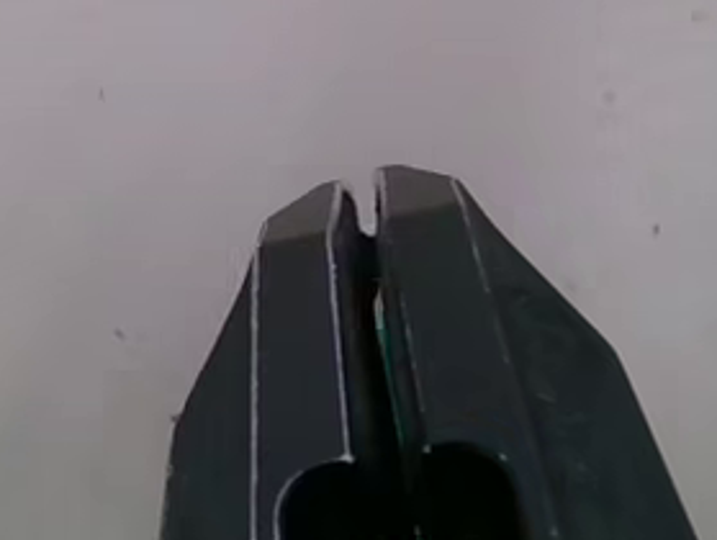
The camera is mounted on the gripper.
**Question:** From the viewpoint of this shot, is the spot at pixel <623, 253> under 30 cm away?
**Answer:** Yep

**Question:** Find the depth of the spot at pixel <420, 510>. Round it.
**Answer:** ~7 cm

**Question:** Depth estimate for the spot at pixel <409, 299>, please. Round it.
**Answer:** ~7 cm

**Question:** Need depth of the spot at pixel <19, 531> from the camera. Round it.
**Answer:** ~13 cm

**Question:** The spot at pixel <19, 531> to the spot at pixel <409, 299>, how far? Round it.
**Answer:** ~8 cm

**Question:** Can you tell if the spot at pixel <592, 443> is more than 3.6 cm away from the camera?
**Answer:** Yep

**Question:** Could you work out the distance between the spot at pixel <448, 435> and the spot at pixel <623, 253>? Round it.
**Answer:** ~8 cm

